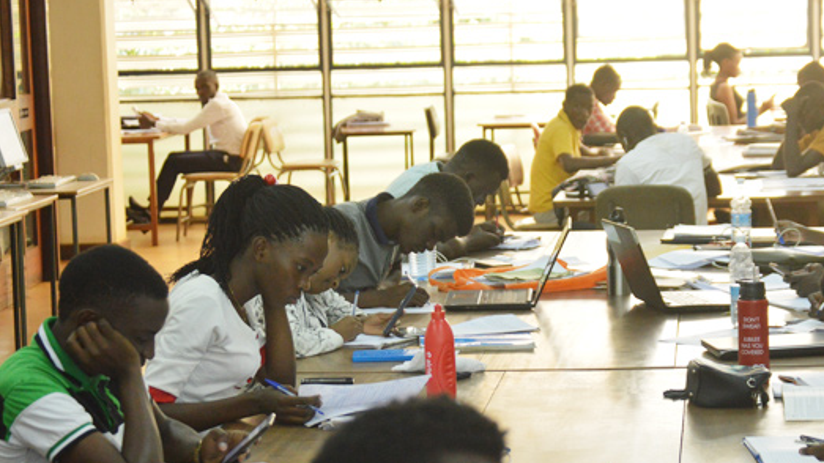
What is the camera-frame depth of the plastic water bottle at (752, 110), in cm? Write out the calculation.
Edges: (752, 88), (752, 128)
Actual span parallel to the image plane ≈ 30.6 cm
Span in the image = 128 − 88 = 40 px
Focal length ≈ 1240 px
Distance = focal length × actual span / span in the image = 1240 × 30.6 / 40 = 948.6 cm
